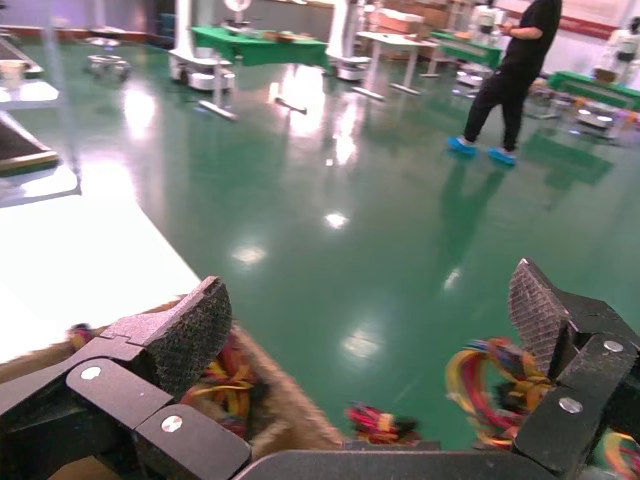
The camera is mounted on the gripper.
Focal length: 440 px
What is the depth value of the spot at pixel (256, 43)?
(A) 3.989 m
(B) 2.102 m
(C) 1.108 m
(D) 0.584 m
(A) 3.989 m
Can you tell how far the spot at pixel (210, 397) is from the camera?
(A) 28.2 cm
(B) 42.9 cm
(B) 42.9 cm
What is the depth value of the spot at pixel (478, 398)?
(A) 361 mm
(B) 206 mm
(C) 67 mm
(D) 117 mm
(A) 361 mm
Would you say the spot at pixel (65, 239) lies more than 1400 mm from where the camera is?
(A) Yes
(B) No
(B) No
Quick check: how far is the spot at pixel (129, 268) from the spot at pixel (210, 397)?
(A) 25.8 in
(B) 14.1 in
(A) 25.8 in
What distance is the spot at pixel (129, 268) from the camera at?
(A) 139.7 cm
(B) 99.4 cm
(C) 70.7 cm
(B) 99.4 cm
